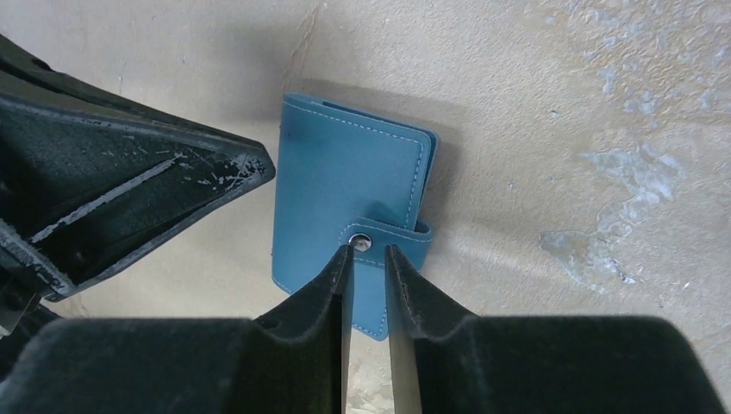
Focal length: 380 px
<question>Sideways, where's the blue card holder at pixel [356, 157] compared to the fingertips?</question>
<answer>Lining my fingers up with the blue card holder at pixel [356, 157] takes a sideways move of 0.5 cm left.</answer>
